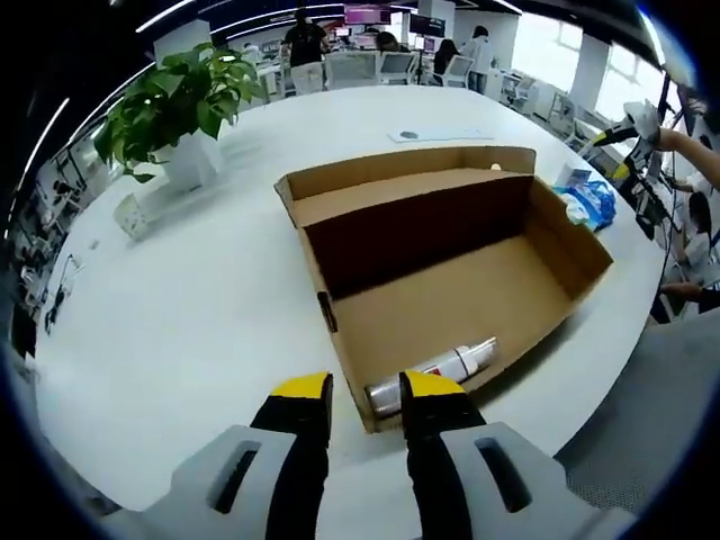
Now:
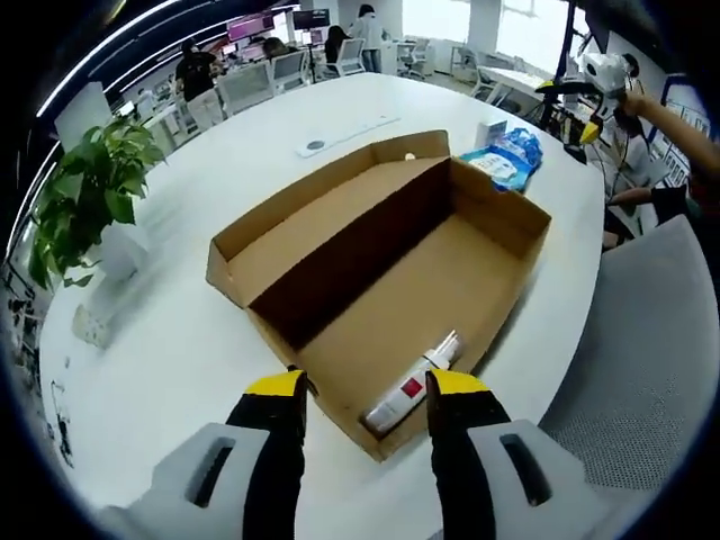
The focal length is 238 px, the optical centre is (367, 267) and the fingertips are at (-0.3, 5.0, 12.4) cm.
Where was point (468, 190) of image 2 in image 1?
[542, 212]
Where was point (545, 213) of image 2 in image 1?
[608, 255]
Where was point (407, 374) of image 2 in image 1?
[433, 362]
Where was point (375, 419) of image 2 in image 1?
[380, 398]
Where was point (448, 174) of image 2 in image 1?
[527, 190]
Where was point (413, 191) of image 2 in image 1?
[491, 196]
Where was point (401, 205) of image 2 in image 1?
[477, 200]
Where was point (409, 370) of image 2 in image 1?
[435, 359]
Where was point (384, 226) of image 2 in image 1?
[455, 214]
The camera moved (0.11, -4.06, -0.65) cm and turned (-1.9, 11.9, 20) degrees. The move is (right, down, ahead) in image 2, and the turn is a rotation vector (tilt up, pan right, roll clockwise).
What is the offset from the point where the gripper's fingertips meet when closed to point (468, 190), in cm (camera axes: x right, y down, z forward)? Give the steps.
Match in image 1: (542, 212)
Lens distortion: too large to triangulate
Depth by eye ≈ 28.1 cm
Right of the camera ≈ 13.2 cm
Down from the camera ≈ -10.0 cm
From the fingertips = (right, down, depth) - fingertips = (13.2, -10.0, 28.1) - (-0.3, 5.0, 12.4) = (13.5, -15.0, 15.7) cm
Would the fingertips close on that exact spot? no
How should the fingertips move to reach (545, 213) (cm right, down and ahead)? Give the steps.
Match in image 1: (608, 255)
Lens distortion: too large to triangulate
Depth by eye ≈ 21.1 cm
Right of the camera ≈ 20.3 cm
Down from the camera ≈ -6.2 cm
From the fingertips = (right, down, depth) - fingertips = (20.3, -6.2, 21.1) - (-0.3, 5.0, 12.4) = (20.6, -11.2, 8.7) cm
Would the fingertips close on that exact spot? no
